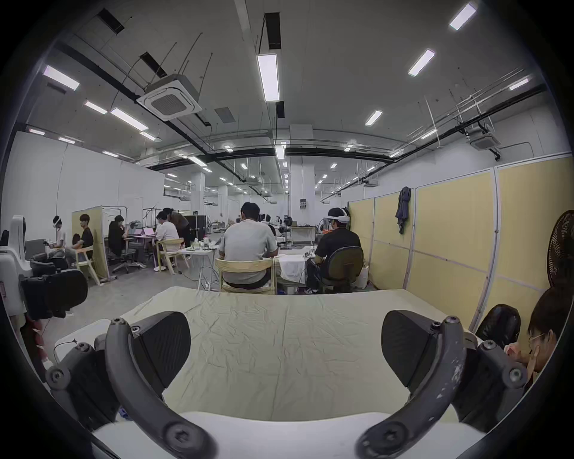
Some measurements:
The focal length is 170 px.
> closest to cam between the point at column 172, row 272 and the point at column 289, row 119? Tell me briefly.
The point at column 172, row 272 is closer.
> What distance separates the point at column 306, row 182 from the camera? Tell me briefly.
Roughly 22.3 ft from the viewpoint.
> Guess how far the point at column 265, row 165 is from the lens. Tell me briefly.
26.0 ft or so.
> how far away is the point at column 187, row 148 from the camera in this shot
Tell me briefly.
It's roughly 20.0 ft from the lens.
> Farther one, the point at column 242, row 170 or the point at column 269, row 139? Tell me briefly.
The point at column 242, row 170 is the farther one.
